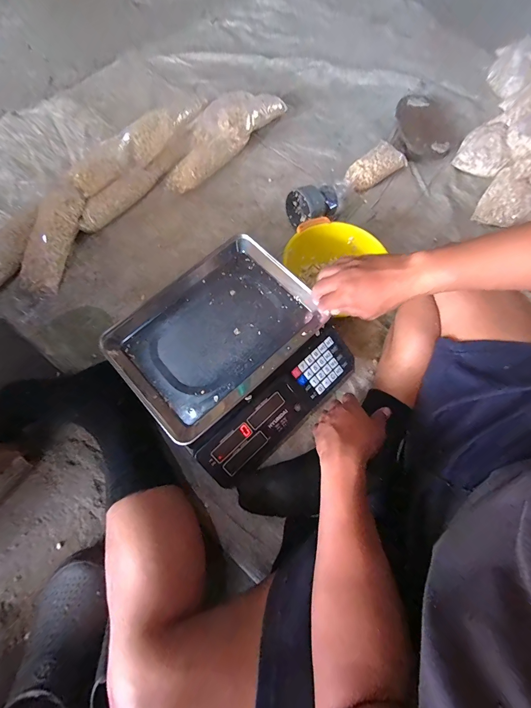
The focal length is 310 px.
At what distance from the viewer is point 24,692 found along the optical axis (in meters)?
0.38

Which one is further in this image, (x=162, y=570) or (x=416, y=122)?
(x=416, y=122)

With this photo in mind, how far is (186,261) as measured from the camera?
0.70 metres

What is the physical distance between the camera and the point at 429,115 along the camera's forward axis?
2.931 ft

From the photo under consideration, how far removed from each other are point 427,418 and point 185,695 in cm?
44.5

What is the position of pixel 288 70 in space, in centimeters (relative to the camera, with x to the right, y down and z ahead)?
(7.5, -92.7, 101.2)

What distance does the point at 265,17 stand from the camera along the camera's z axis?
115.0 centimetres

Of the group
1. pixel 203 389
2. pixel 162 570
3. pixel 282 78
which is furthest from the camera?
pixel 282 78

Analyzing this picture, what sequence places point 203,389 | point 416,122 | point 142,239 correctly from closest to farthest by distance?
point 203,389 → point 142,239 → point 416,122

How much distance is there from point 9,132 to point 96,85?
29.4 centimetres

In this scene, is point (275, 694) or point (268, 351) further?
point (268, 351)

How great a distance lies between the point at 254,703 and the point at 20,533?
1.458ft

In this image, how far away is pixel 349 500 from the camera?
0.37 metres

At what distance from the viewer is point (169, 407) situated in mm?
484

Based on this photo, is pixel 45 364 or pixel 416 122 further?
pixel 416 122

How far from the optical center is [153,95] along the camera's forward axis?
0.95 meters

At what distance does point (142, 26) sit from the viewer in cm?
110.4

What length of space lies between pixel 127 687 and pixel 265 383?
1.289 feet

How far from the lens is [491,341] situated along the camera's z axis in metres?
0.46

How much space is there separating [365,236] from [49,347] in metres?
0.68

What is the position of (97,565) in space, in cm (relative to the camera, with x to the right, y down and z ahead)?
(-24.9, 31.4, 46.0)

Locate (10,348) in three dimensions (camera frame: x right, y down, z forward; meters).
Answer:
(-0.508, -0.011, 0.617)

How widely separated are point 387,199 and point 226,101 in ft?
1.65
